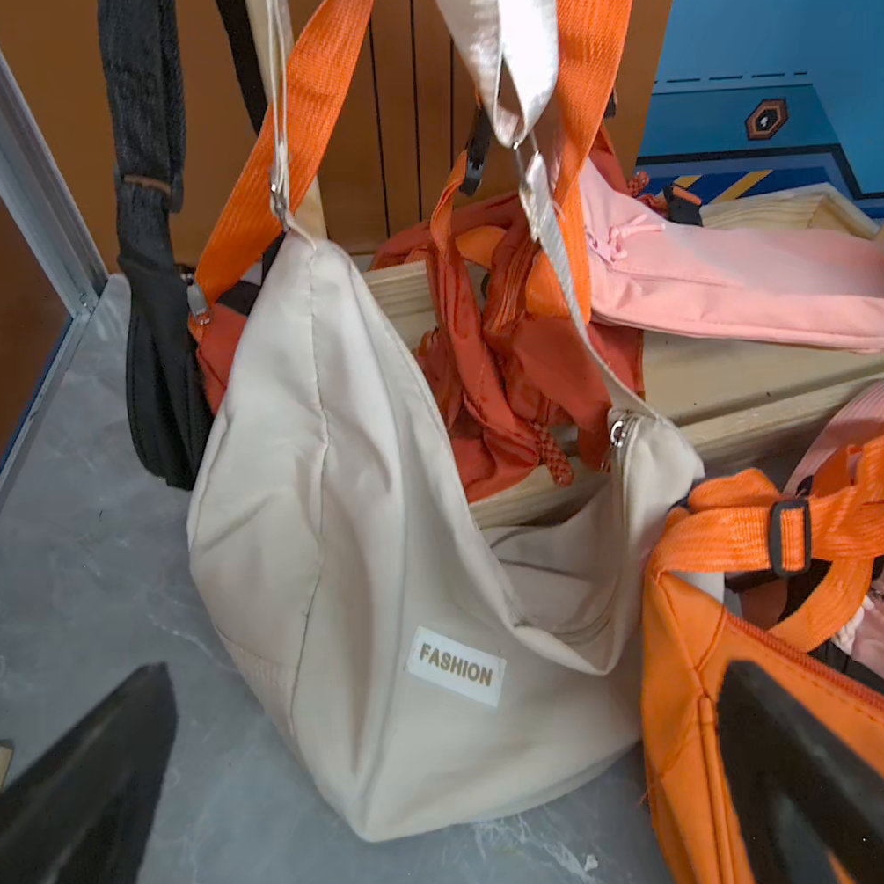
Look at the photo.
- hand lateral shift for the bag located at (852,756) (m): right 0.050
